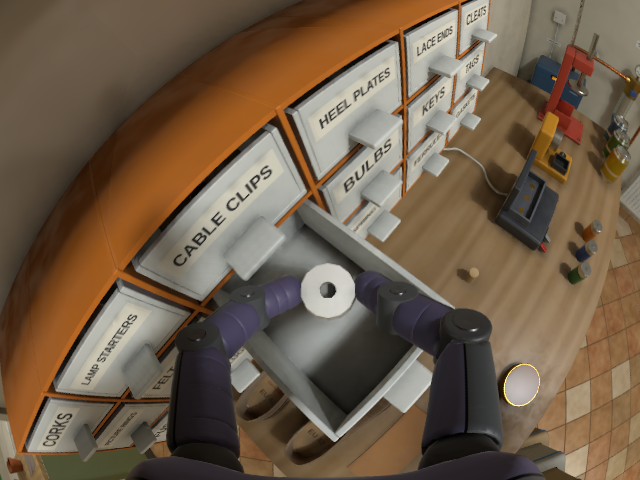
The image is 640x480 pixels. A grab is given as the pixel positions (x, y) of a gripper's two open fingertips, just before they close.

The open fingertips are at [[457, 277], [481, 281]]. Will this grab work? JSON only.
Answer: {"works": true}

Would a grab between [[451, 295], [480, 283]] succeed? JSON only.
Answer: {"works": false, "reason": "slips"}

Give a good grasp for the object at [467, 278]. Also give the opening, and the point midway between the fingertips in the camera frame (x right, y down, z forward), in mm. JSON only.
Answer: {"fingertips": [[462, 270], [477, 284]], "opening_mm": 42, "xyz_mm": [299, 76, 480]}

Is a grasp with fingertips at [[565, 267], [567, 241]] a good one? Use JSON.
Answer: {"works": false, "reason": "misses"}

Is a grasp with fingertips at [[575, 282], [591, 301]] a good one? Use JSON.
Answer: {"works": false, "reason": "finger_hits_object"}

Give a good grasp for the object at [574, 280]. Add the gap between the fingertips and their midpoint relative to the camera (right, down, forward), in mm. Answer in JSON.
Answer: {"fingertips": [[573, 262], [583, 284]], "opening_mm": 54, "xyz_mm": [555, 72, 389]}

